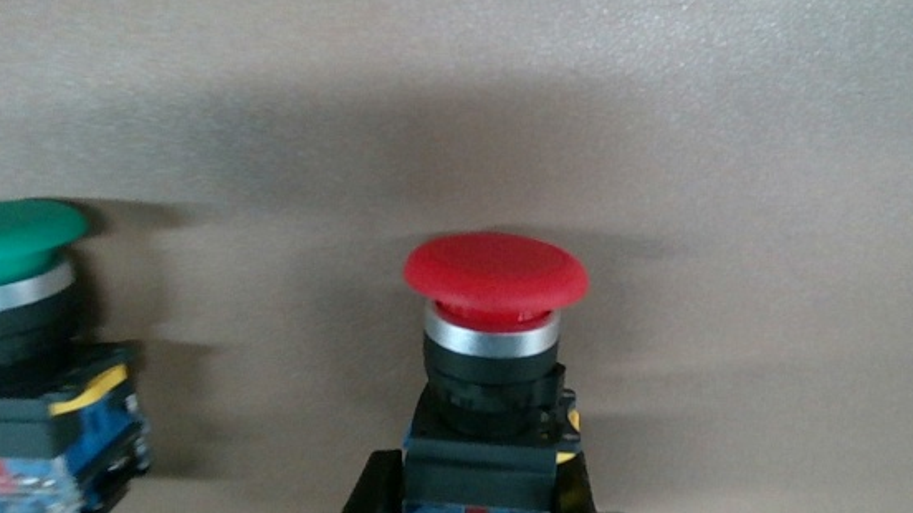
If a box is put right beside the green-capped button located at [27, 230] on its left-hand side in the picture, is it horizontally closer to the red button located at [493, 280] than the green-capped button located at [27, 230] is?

no

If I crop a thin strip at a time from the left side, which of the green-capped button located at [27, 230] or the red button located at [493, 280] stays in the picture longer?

the red button

